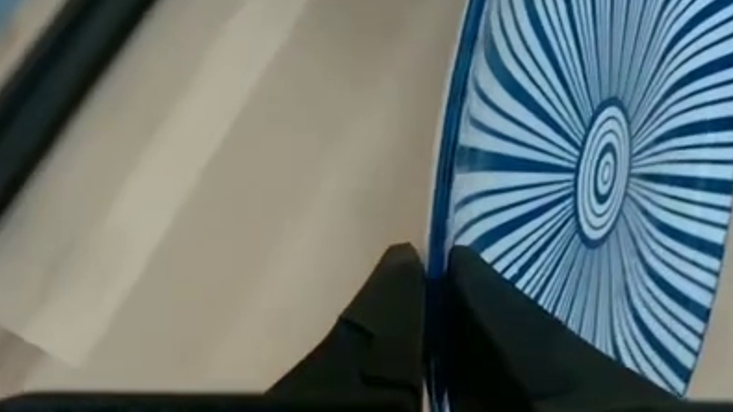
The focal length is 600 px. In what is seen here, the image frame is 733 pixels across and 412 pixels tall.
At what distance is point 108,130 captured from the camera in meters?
0.234

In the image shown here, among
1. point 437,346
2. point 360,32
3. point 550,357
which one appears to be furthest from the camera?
point 360,32

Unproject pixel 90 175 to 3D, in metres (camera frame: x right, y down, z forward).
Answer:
(-0.107, -0.012, 0.230)

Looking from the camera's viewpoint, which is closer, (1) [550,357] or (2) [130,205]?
(1) [550,357]

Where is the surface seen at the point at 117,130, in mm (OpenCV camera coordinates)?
(-98, -30, 234)

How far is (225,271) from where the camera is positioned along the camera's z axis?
22.9 centimetres

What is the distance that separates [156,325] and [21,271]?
0.177 feet

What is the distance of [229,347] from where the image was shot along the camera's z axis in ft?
0.733

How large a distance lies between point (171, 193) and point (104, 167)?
2.8 centimetres

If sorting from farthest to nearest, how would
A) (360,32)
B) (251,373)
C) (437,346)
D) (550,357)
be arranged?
(360,32)
(251,373)
(437,346)
(550,357)

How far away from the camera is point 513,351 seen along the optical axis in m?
0.067

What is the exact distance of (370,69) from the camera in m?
0.254

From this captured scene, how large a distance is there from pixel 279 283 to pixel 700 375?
0.170 meters

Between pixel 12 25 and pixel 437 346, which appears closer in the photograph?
pixel 437 346

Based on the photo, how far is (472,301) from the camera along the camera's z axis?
3.18 inches

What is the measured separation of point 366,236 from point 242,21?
0.105 metres

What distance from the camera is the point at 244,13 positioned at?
252mm

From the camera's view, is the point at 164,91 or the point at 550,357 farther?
the point at 164,91

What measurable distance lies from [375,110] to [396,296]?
0.175 metres

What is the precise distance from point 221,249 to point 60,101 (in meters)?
0.082

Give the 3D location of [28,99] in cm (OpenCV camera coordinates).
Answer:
(-12.5, -4.0, 21.7)

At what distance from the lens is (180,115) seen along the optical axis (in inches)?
9.40

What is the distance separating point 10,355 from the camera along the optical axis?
21.4 cm
